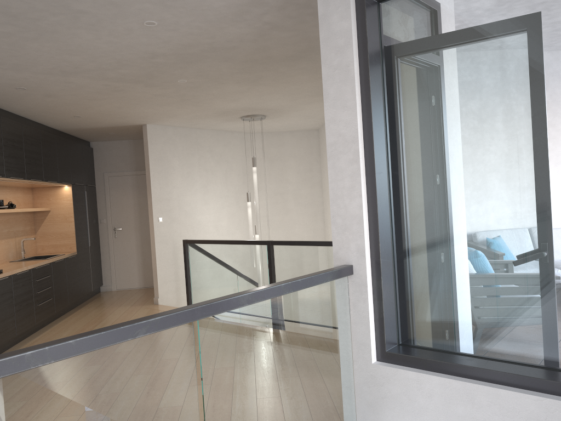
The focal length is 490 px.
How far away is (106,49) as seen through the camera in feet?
12.3

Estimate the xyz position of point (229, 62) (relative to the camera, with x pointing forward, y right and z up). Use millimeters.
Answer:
(4317, -455, 1312)

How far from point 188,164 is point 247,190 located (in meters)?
1.39

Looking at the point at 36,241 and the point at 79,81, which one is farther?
the point at 36,241

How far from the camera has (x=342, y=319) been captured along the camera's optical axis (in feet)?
8.07

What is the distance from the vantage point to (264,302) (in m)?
2.03

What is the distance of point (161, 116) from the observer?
6683 millimetres

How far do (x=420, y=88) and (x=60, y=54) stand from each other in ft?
9.38

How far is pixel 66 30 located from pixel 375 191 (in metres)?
2.40

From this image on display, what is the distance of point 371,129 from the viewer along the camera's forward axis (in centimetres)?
244

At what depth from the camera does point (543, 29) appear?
2.03 m

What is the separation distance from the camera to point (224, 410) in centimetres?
185

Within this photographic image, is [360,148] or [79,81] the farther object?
[79,81]

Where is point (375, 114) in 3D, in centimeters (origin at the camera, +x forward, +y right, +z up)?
(246, 48, 49)

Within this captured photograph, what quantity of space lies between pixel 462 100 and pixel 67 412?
6.62ft

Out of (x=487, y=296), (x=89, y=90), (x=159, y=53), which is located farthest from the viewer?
(x=89, y=90)

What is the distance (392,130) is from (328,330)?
3.48 ft

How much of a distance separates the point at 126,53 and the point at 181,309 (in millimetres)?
2848

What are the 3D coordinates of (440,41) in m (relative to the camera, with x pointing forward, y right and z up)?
(2.31, 0.76, 0.80)

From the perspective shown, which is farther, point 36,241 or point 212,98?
point 36,241

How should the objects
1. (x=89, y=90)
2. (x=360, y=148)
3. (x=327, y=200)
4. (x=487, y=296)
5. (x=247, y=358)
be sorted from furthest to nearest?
(x=327, y=200)
(x=89, y=90)
(x=360, y=148)
(x=487, y=296)
(x=247, y=358)

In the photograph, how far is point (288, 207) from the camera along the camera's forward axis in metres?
8.99

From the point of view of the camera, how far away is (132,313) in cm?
676
